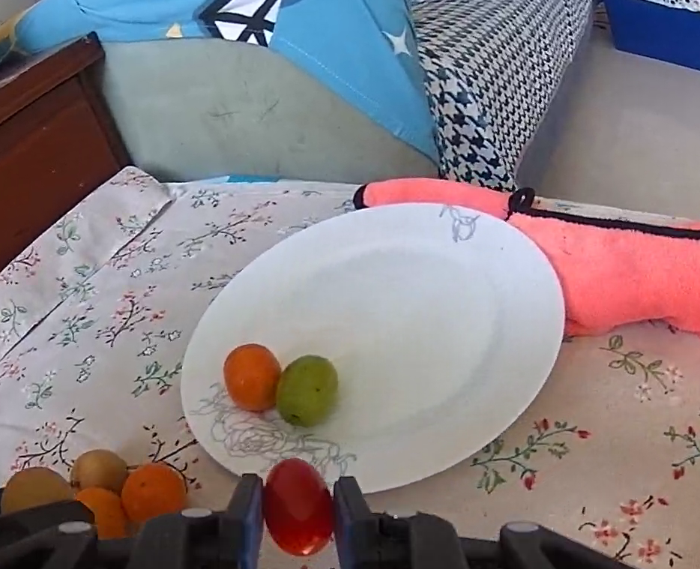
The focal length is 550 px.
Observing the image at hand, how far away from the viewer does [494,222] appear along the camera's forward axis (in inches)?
12.79

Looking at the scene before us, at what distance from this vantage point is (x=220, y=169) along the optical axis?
53.2 centimetres

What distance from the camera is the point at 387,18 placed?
386mm

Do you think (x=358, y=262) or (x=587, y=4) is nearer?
(x=358, y=262)

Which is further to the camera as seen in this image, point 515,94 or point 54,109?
point 515,94

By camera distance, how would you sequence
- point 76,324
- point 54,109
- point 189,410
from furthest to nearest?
point 54,109 → point 76,324 → point 189,410

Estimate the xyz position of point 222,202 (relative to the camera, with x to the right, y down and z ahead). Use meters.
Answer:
(-0.114, -0.076, 0.493)

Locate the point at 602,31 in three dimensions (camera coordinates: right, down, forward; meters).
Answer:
(0.873, -0.885, 1.635)

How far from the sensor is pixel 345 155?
0.46m

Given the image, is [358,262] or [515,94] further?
[515,94]

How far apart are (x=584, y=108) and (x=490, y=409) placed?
126.1 cm

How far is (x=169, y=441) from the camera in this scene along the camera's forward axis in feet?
0.91

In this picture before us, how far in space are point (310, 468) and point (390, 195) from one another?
26.6 centimetres

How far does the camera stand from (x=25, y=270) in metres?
0.42

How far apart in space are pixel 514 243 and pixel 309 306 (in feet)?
0.41

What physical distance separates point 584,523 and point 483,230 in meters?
0.18

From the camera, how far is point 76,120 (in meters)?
0.49

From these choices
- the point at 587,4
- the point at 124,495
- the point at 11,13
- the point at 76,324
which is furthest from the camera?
the point at 587,4

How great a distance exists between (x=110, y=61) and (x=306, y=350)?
1.285 ft

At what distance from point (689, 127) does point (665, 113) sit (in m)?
0.08

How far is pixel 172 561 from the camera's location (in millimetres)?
71

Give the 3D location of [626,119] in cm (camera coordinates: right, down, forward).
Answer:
(66.5, -40.9, 118.4)

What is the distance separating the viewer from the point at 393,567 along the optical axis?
0.295 ft
